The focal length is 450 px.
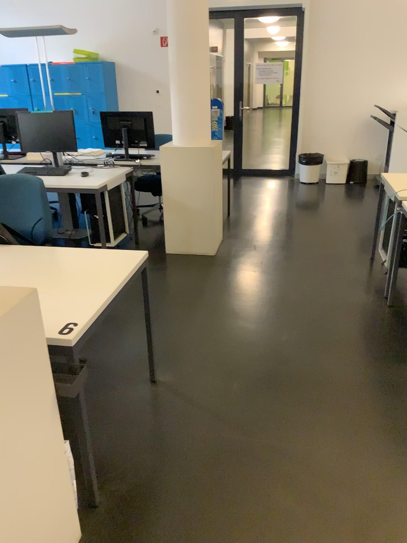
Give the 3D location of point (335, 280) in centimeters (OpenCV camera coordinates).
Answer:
(102, 11, 350)

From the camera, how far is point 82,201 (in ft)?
14.7

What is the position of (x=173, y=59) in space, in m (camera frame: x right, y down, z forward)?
(-0.23, -1.62, 3.57)

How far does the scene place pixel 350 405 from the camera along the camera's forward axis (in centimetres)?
217

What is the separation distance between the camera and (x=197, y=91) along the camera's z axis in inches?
147

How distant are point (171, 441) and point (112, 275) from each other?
0.77 meters

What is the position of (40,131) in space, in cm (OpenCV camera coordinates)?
(-148, -122, 412)

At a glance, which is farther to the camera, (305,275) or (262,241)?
(262,241)

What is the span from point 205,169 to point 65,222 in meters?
1.64

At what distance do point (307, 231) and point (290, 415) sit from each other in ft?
9.16

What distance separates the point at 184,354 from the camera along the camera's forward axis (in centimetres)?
262

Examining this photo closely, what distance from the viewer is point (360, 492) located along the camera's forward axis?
1.71 meters

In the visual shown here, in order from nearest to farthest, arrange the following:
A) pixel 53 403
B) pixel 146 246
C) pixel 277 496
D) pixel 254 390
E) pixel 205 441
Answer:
pixel 53 403
pixel 277 496
pixel 205 441
pixel 254 390
pixel 146 246

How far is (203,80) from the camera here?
12.3ft

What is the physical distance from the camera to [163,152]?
3.88 m

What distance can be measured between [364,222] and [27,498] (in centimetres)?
438

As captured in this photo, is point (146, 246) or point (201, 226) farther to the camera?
point (146, 246)

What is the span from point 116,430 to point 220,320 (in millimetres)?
1139

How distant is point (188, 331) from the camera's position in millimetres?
2871

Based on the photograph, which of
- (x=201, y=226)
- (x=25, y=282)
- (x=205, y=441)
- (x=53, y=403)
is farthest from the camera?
(x=201, y=226)

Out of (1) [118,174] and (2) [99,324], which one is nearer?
(2) [99,324]

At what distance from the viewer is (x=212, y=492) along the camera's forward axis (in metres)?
1.73

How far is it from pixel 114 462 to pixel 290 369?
1056 mm
